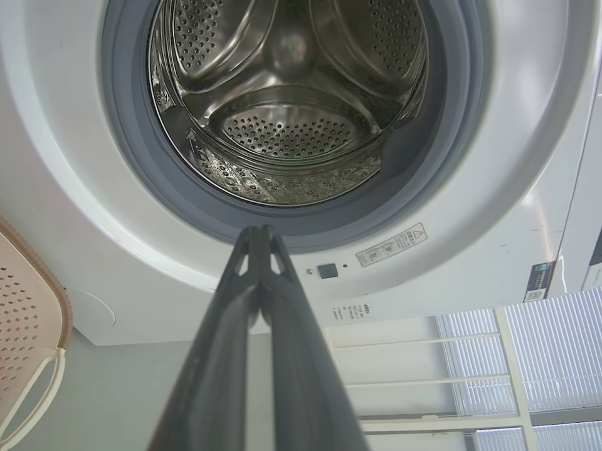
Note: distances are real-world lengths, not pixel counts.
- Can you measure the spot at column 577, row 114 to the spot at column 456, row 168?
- approx. 97 mm
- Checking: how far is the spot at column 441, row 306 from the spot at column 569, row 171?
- approx. 200 mm
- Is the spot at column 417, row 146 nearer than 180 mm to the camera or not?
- no
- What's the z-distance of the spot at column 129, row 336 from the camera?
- approx. 492 mm
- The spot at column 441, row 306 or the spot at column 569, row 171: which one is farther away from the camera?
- the spot at column 441, row 306
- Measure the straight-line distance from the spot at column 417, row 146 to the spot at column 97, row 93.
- approx. 321 mm
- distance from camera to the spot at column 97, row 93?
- approx. 267 mm
